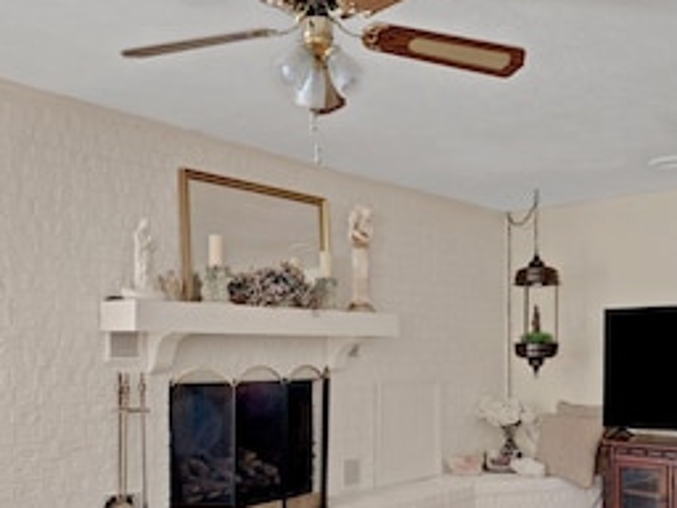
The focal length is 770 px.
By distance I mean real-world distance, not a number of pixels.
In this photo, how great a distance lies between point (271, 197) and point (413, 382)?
5.44ft

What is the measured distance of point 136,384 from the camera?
3639 mm

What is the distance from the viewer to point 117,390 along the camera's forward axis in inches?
140

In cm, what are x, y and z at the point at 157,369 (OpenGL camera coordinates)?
(-87, -57, -369)

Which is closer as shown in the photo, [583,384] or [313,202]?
[313,202]

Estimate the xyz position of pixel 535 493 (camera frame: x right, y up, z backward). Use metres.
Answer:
(1.35, -1.65, -5.01)

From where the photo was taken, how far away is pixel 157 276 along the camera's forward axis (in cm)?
370

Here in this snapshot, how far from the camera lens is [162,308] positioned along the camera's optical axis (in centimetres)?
352

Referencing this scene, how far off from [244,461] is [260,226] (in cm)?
128

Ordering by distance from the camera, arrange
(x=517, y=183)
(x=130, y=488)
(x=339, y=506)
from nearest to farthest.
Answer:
(x=130, y=488)
(x=339, y=506)
(x=517, y=183)

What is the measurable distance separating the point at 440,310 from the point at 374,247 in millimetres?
782

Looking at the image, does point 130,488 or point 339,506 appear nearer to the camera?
point 130,488

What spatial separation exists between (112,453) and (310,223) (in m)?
1.77

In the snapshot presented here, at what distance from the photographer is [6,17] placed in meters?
2.73

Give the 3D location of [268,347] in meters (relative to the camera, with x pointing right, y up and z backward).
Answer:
(-0.39, -0.54, -4.24)

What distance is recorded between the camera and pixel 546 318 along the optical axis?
5813 mm

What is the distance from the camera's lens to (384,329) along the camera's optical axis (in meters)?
4.61

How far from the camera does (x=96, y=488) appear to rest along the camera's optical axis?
11.2 feet

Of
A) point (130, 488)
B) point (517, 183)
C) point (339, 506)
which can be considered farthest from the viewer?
point (517, 183)

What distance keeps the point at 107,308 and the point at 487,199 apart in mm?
3030

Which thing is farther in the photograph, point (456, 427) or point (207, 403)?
point (456, 427)

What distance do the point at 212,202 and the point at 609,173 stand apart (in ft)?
7.95

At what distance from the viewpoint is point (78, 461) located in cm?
338
